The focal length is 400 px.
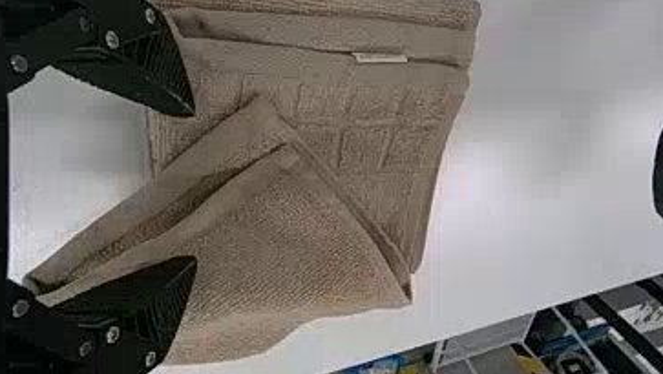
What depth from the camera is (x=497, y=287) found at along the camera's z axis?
0.396 meters

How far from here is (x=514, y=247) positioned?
0.368 metres

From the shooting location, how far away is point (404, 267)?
0.931 ft

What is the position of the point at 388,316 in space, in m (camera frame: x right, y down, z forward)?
(0.053, 0.121, 0.370)

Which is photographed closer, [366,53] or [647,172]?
[366,53]

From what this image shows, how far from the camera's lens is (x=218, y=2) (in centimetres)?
19.4

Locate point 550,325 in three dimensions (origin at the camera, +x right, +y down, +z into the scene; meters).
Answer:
(1.205, 0.763, 2.142)

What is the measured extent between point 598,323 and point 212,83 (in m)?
2.734

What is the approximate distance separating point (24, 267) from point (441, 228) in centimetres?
29.0

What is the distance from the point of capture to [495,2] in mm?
237

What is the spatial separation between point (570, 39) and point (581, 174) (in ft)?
0.430

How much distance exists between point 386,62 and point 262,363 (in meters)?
0.281

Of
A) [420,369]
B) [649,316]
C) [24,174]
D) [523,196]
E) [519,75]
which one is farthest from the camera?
[649,316]

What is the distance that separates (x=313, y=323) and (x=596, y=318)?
2.555m

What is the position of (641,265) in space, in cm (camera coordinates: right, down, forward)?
(36.9, 9.3, 45.9)

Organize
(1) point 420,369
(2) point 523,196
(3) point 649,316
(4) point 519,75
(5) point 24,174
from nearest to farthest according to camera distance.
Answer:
(5) point 24,174, (4) point 519,75, (2) point 523,196, (1) point 420,369, (3) point 649,316

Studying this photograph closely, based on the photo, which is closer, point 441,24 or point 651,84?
point 441,24

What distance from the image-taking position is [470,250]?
354mm

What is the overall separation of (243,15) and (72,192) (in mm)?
140

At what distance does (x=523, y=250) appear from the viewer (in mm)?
376

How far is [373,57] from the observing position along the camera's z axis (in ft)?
0.719

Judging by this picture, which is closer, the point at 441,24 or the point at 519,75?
the point at 441,24

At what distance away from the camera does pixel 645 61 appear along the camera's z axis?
0.295 metres
